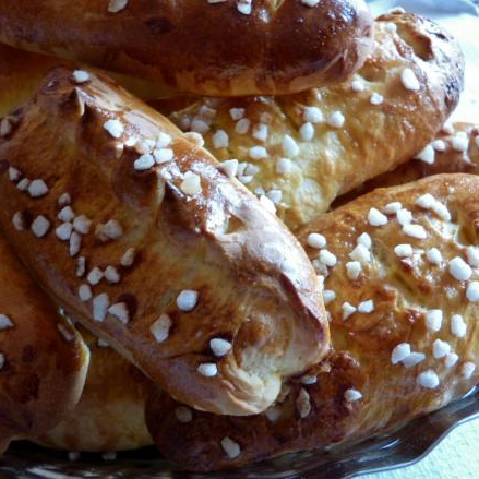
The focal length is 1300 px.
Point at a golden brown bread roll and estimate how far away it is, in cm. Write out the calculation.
Pixel: (153, 246)
Edges: (15, 111), (290, 373)
Span in pixels = sqrt((290 - 15)**2 + (373 - 111)**2) = 380 px
Real span ~ 12.5 cm
Distance = focal length * real span / span in pixels = 1300 * 12.5 / 380 = 42.8 cm
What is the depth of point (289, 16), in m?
0.49
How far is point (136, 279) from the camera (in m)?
0.43
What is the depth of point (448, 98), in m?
0.53
